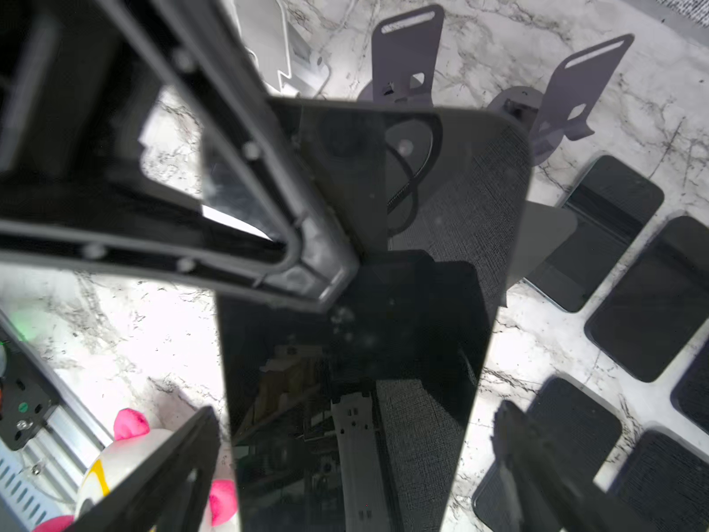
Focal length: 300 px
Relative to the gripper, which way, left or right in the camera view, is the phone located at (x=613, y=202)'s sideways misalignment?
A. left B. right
B
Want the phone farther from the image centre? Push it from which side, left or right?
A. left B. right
A
